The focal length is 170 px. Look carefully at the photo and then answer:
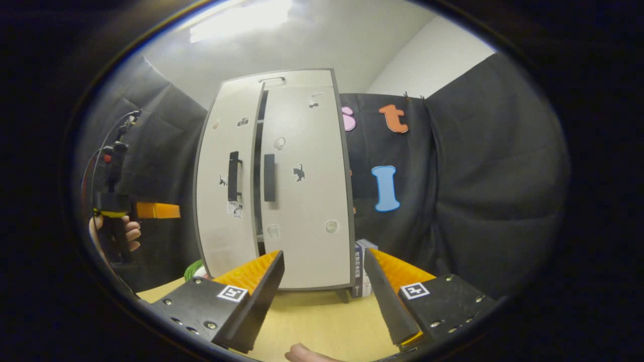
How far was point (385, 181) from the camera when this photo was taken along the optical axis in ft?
3.209

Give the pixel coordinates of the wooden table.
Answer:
(322, 321)

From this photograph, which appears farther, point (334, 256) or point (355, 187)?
point (355, 187)

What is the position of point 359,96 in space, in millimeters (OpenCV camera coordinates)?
(283, -781, 1057)

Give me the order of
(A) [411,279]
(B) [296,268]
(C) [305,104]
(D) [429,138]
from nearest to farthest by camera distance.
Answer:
(A) [411,279]
(B) [296,268]
(C) [305,104]
(D) [429,138]

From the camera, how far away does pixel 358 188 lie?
38.81 inches

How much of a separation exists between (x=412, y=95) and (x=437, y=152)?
2.078ft

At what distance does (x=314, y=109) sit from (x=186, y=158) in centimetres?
121.4

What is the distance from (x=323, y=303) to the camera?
461 mm

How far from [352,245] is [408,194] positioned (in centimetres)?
70.4

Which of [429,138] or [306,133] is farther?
[429,138]

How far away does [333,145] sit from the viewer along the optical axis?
0.484m

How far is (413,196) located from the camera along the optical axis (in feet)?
3.112

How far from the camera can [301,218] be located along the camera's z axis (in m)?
0.433

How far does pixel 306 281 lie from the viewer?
40.7 centimetres

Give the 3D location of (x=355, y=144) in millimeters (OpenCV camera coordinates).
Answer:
(214, -298, 1005)

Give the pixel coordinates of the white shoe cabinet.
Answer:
(274, 186)

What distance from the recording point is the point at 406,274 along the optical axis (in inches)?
3.47

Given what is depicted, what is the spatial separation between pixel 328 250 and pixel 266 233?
185mm
